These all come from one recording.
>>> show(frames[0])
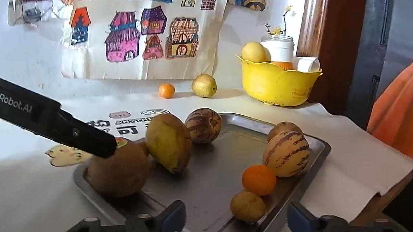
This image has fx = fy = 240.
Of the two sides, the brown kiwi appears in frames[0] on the left.
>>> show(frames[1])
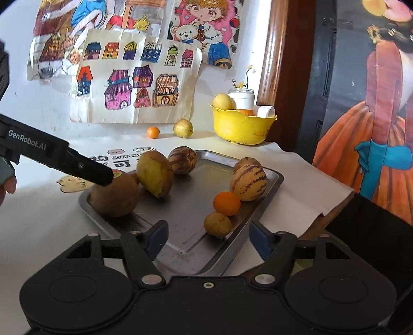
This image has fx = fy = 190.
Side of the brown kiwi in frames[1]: left.
